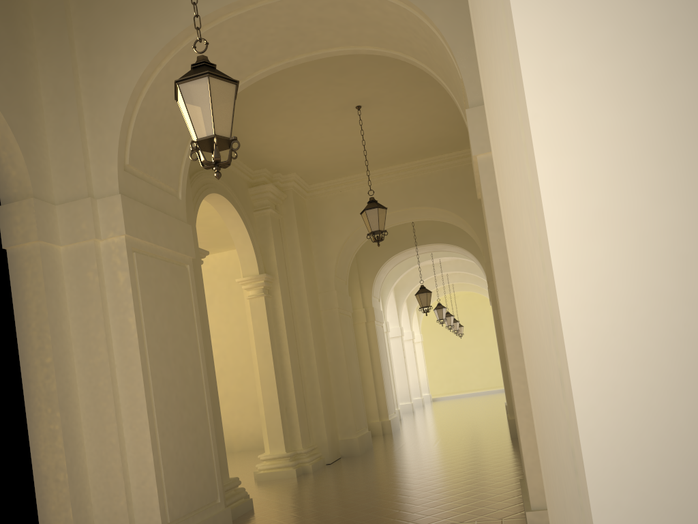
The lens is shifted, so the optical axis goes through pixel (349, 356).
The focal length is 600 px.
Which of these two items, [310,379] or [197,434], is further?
[310,379]

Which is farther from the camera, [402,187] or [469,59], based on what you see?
[402,187]

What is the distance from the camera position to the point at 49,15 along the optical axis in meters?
6.29

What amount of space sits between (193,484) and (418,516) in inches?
107

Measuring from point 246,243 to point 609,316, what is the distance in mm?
12061

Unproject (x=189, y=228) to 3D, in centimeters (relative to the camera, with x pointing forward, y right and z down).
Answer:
(752, -200, -162)

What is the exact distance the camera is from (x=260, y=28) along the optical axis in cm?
640

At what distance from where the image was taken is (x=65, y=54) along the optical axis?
246 inches

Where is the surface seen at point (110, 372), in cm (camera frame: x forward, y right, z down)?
(609, -243, 16)

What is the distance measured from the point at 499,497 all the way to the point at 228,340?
545 inches

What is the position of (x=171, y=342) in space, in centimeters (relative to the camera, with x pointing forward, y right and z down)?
(675, -201, -16)

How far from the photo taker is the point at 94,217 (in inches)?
241

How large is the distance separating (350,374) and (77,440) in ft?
29.6

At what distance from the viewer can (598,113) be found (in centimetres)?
86

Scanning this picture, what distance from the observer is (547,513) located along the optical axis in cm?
510

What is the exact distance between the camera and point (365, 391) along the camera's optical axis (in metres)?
18.7

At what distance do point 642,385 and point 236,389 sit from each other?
64.1ft

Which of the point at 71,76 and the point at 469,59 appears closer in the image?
the point at 469,59

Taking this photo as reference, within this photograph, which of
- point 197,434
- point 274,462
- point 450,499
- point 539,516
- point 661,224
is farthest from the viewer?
point 274,462

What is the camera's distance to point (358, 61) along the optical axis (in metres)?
9.17

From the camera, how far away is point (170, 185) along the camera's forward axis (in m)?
7.21

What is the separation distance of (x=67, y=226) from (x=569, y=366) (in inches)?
251

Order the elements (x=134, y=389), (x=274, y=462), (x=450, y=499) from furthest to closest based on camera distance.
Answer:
(x=274, y=462) > (x=450, y=499) > (x=134, y=389)
